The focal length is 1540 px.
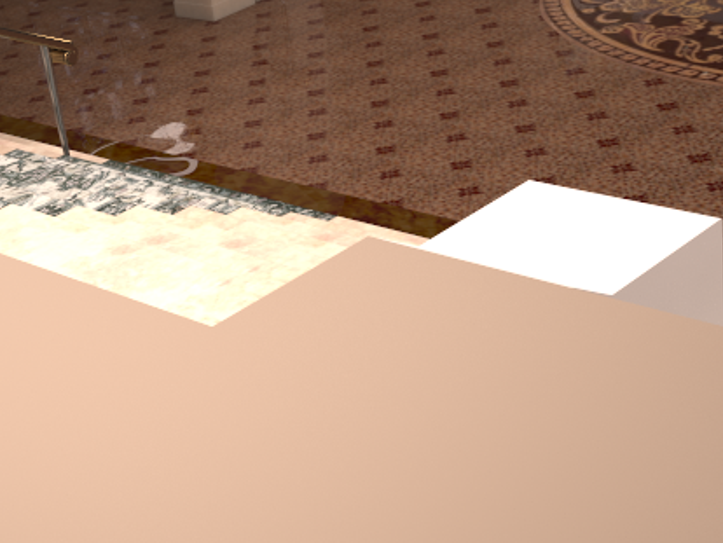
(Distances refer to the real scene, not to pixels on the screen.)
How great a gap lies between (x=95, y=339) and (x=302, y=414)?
0.93 meters

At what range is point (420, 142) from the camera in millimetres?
8862

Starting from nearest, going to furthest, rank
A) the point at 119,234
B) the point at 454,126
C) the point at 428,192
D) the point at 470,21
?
the point at 119,234
the point at 428,192
the point at 454,126
the point at 470,21

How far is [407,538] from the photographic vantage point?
3.82m

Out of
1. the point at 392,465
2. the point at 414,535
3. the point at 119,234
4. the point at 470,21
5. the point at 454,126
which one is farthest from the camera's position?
the point at 470,21

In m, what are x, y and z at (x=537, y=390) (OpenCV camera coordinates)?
(0.48, 0.33, 4.38)

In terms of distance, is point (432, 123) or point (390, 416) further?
point (432, 123)

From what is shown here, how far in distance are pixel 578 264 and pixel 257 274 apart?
113 centimetres

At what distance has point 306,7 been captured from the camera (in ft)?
38.2

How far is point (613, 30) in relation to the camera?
10.2 m

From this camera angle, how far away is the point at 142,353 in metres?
4.86

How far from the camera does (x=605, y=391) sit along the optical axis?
171 inches

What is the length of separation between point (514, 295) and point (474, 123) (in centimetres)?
422

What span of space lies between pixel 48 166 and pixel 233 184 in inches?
44.7

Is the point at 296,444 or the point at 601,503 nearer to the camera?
the point at 601,503

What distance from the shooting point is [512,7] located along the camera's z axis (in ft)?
35.8

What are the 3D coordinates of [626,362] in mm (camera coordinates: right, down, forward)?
(737, 258, 4467)

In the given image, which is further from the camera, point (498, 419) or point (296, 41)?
point (296, 41)

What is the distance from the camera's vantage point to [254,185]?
860 cm

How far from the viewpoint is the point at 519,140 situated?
8.69m

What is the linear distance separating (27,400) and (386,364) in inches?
43.7

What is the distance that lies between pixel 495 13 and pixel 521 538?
7.52 meters

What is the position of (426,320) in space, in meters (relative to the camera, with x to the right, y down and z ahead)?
(0.20, 0.15, 4.84)
